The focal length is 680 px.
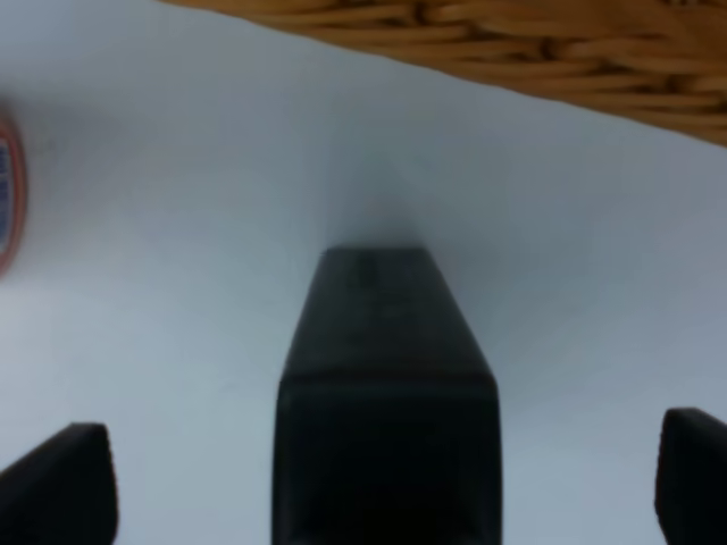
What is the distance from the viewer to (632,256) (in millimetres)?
216

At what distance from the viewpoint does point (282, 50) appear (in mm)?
193

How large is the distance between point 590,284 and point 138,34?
15.2 centimetres

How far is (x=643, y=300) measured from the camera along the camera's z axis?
21.9 cm

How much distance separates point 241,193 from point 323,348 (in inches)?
3.98

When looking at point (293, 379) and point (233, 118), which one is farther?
point (233, 118)

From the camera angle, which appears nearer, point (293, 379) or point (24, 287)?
point (293, 379)

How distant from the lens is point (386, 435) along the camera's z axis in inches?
3.97

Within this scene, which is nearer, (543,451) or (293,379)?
(293,379)

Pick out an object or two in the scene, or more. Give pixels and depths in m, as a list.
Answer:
- bottle (381, 375): 0.102 m

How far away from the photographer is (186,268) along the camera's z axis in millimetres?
205

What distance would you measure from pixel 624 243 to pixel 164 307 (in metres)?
0.14

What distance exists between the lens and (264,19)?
0.19 m

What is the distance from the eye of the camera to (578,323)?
8.63 inches

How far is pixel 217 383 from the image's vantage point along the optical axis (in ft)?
0.70

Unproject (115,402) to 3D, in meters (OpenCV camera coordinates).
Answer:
(-0.077, 0.038, 0.212)

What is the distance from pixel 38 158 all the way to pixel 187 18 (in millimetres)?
57

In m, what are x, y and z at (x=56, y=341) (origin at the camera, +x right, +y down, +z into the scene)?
(-0.092, 0.019, 0.207)
